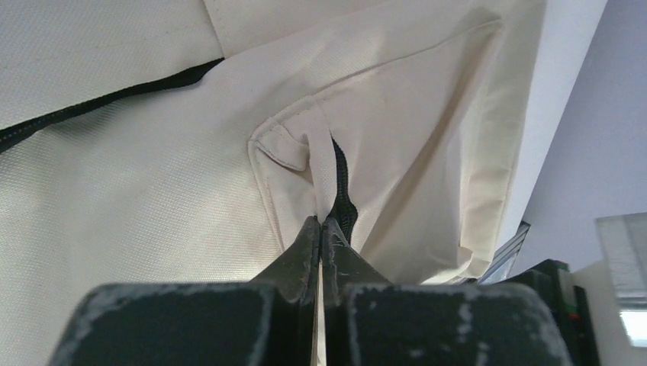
Of the two, pixel (370, 14) and pixel (352, 313), the one nearest the camera is pixel (352, 313).
The depth of pixel (451, 121) is 241 mm.
Taking depth into account, pixel (410, 158) and pixel (370, 14) are 96 mm apart.
A string stretched from pixel (451, 121) to pixel (336, 32) would measure 115 mm.
Seen from the camera, pixel (410, 158) lies at a depth of 228 mm.
Out of pixel (336, 32) and pixel (67, 268), the one further from the camera is pixel (336, 32).
From the lens, pixel (387, 75) is about 201 mm away.
